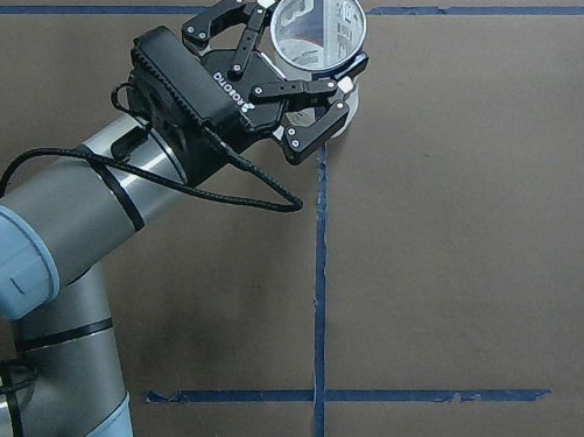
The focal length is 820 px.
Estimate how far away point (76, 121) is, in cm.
85.2
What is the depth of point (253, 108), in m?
0.622
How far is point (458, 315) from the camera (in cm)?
78.6
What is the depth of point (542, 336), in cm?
78.0
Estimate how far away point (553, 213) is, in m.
0.819
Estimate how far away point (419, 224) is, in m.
0.813
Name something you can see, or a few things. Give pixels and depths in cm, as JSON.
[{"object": "white tennis ball can", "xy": [316, 27], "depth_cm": 74.2}]
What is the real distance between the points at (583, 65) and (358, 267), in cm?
32.6
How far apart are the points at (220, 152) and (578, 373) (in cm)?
41.4
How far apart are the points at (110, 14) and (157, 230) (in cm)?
25.1
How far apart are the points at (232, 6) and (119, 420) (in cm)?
33.6
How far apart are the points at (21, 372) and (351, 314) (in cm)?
30.3
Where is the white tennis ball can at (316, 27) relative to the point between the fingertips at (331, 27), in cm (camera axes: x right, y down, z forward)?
-1.5, -0.6, 6.5
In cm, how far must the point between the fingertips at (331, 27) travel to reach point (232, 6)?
8.3
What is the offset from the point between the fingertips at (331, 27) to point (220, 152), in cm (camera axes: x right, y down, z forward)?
-8.0, 9.9, -7.9
